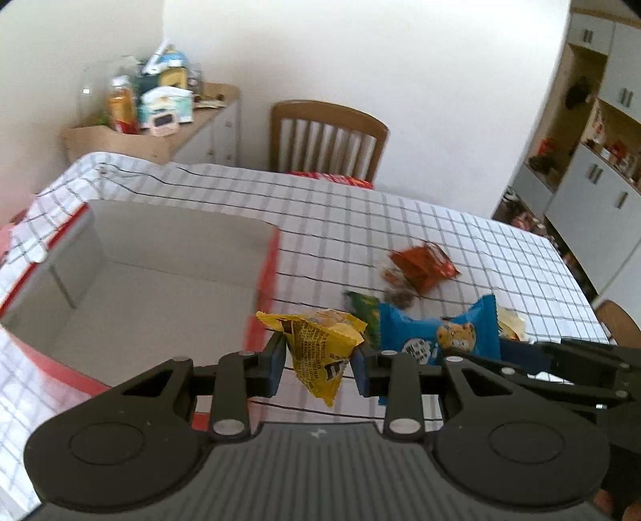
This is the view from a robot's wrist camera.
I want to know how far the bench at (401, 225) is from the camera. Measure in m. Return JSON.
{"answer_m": 0.552}
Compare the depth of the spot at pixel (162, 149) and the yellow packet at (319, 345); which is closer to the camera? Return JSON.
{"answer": "yellow packet at (319, 345)"}
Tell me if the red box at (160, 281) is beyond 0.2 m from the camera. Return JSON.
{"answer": true}
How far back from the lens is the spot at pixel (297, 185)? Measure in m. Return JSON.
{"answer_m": 0.596}
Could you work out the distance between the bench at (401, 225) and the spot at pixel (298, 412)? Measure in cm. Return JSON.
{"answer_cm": 39.5}
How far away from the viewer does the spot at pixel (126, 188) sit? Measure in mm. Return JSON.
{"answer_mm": 495}
